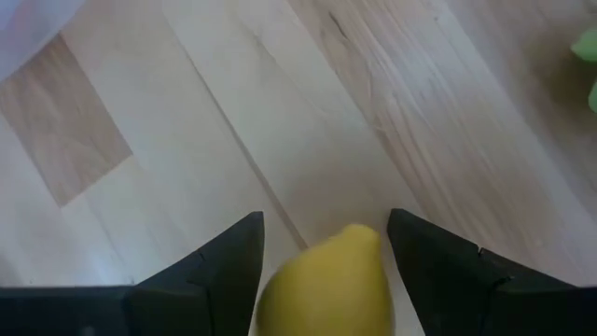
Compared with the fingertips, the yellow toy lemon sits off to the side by 0.4 cm left.
